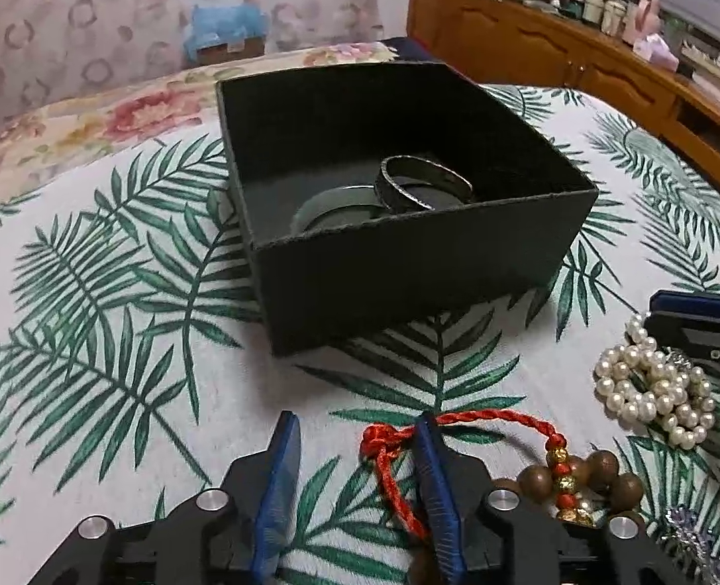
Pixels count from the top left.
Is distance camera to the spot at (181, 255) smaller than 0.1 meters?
no
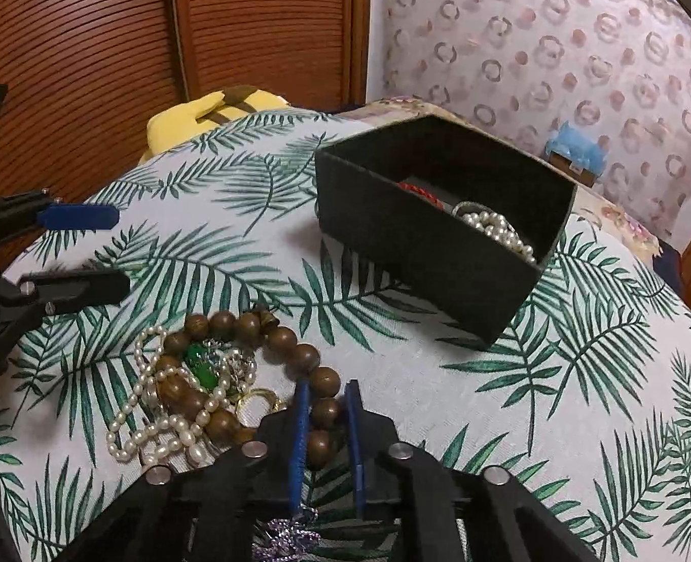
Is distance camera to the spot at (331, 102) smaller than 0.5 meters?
no
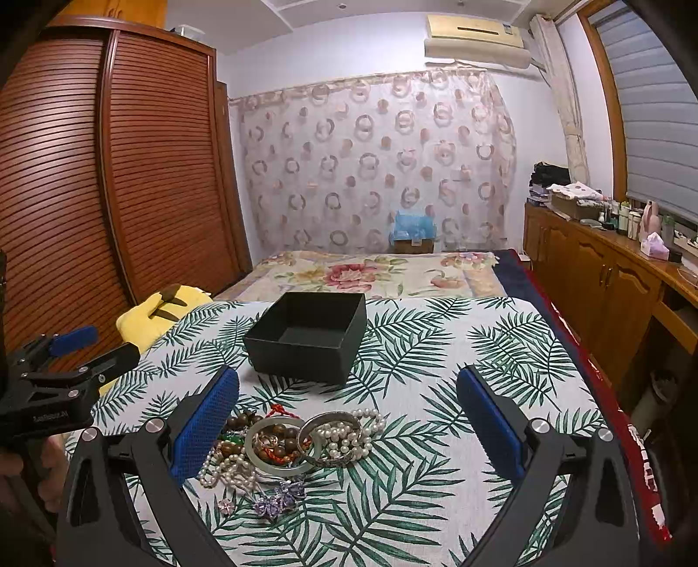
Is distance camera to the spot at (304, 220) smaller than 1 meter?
no
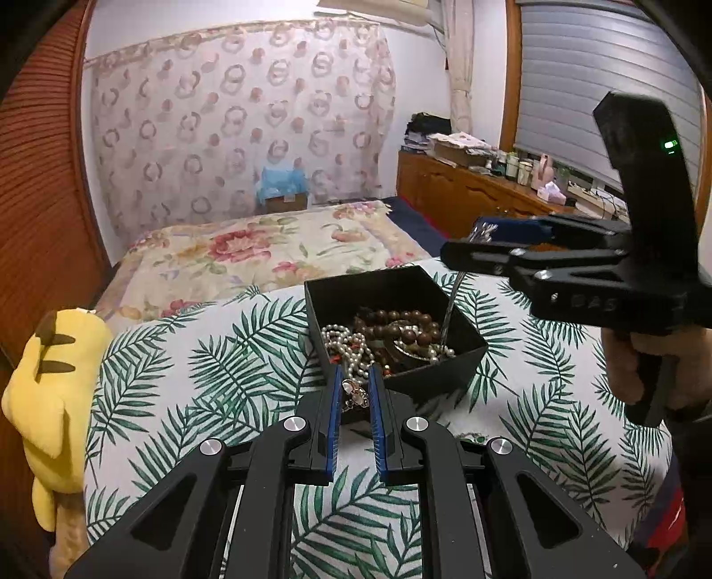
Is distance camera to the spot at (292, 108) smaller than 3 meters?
yes
